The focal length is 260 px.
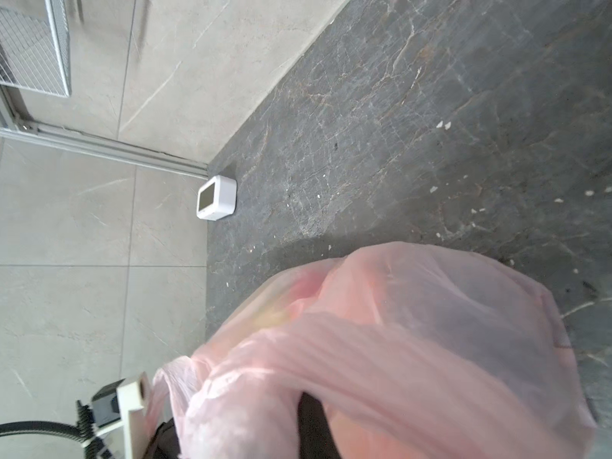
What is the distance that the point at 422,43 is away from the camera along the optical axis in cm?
25.4

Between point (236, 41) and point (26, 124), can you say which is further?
point (26, 124)

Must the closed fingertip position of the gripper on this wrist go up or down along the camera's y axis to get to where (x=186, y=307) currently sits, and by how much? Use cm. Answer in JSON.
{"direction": "down", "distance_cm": 15.7}

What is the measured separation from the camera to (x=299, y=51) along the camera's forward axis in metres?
0.42

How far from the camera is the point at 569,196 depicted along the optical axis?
16.9 cm

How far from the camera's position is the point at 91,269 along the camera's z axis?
0.60 meters

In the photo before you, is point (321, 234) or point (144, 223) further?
point (144, 223)

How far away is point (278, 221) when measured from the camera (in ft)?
1.41

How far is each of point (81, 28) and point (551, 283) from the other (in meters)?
0.63

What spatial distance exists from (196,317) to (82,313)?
0.850 ft

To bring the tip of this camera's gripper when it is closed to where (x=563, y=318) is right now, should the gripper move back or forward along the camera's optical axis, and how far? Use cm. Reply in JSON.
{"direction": "forward", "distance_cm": 7.2}

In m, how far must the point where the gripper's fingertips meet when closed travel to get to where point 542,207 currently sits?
0.19

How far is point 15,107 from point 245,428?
81.2 centimetres

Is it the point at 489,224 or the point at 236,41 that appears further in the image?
the point at 236,41

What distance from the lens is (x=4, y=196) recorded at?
1.749 feet

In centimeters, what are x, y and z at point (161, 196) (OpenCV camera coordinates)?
(-41.8, -8.9, 73.1)

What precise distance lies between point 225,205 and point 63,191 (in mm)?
412

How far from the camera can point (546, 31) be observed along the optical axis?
0.18 m

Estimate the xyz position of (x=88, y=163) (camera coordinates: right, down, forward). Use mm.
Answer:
(-556, -158, 636)

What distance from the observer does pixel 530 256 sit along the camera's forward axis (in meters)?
0.18

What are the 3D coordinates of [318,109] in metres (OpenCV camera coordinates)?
(0.016, -0.162, 0.371)

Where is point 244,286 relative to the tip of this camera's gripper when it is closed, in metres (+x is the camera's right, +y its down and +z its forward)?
(-0.118, 0.055, 0.411)

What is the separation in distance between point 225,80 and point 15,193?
526mm

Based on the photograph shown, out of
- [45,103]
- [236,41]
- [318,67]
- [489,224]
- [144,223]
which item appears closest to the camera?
[489,224]

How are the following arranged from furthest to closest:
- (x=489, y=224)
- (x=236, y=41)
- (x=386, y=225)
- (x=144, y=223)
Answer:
(x=144, y=223) → (x=236, y=41) → (x=386, y=225) → (x=489, y=224)

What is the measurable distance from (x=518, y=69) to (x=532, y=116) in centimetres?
3.7

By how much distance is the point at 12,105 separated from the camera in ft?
1.69
